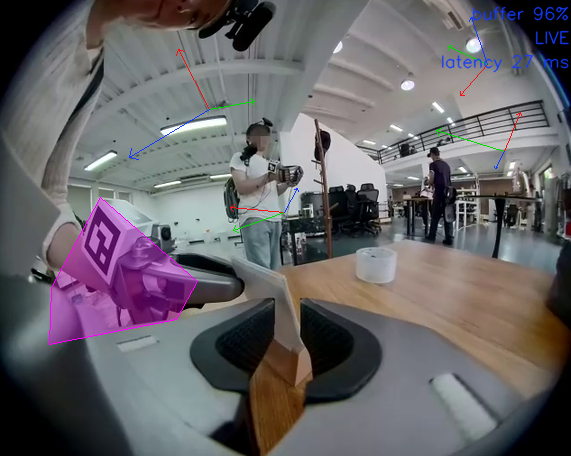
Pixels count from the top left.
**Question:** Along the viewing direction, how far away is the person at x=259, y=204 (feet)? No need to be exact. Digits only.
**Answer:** 3

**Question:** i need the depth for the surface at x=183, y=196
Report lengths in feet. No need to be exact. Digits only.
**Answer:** 15

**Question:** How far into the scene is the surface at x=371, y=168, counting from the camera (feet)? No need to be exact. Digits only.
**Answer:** 12

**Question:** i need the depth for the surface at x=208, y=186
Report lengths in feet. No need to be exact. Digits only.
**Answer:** 16

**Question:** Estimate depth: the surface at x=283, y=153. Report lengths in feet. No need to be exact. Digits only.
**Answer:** 8

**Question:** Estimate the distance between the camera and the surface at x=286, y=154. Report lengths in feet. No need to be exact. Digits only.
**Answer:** 8

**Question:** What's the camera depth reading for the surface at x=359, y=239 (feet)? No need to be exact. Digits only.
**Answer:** 8

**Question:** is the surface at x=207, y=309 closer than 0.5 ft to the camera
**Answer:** Nope.

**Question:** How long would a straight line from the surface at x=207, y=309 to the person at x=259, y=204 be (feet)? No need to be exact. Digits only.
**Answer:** 3

